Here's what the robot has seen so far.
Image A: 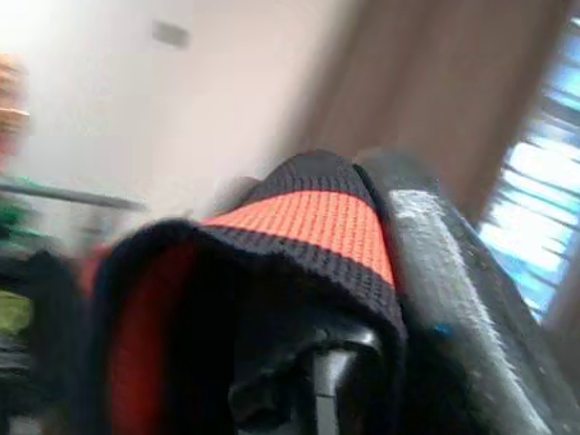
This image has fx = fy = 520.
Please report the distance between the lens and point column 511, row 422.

~7.7 centimetres

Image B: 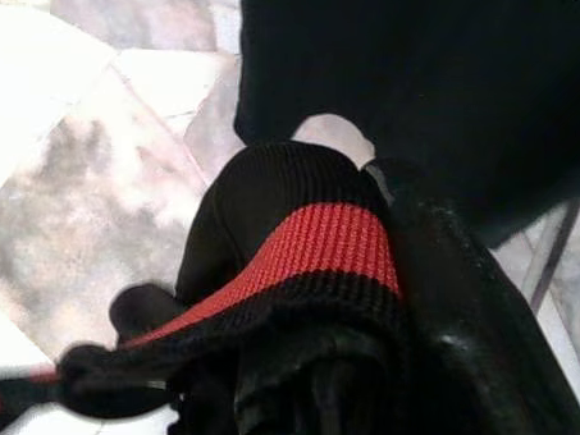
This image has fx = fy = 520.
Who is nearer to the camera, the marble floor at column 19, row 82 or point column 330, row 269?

Point column 330, row 269

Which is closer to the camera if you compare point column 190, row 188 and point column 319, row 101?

Point column 319, row 101

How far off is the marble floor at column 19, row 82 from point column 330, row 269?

~88.9 centimetres

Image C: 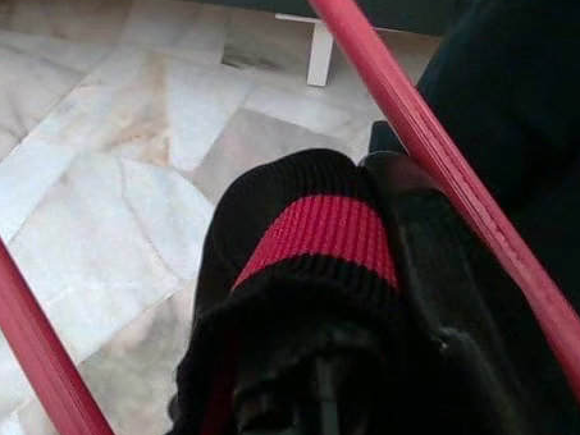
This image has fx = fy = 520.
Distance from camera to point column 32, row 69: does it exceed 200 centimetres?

No

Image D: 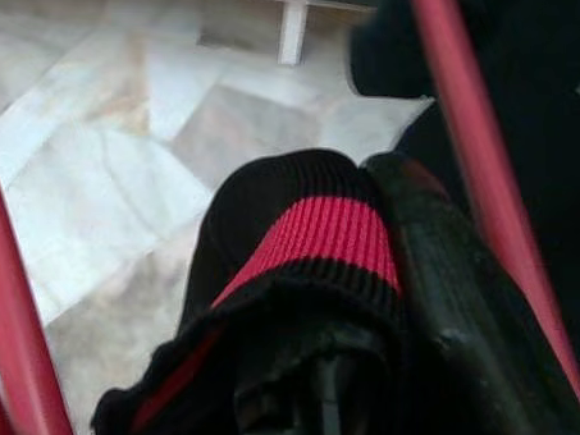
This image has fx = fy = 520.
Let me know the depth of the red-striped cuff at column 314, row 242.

~6.4 centimetres

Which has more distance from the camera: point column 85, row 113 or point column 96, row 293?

Point column 85, row 113

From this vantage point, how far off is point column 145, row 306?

~78.9 centimetres

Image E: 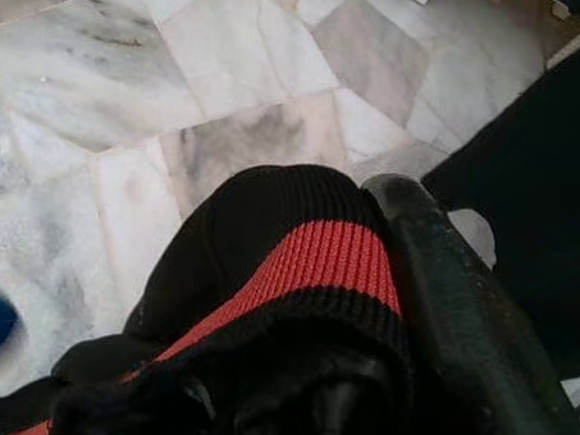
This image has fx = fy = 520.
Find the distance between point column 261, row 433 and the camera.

~7.7 centimetres

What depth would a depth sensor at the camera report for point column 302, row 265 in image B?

~6.8 centimetres

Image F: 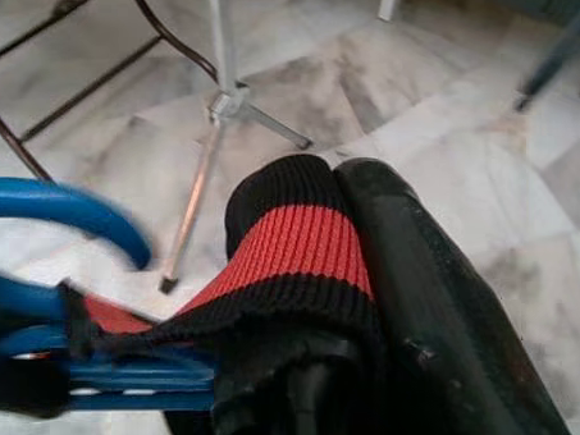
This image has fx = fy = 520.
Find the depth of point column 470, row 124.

~121.1 centimetres

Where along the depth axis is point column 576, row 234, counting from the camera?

~105.9 centimetres

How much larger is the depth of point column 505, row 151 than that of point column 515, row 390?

~106.1 centimetres

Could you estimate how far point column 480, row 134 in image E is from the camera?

~67.1 centimetres

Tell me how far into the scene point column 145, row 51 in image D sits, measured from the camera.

~106.0 centimetres

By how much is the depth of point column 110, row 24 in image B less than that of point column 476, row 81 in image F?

43.1 centimetres

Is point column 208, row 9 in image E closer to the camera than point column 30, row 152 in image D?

No

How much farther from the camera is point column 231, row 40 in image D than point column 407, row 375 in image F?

102.8 centimetres

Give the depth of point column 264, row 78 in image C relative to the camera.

~103.4 centimetres

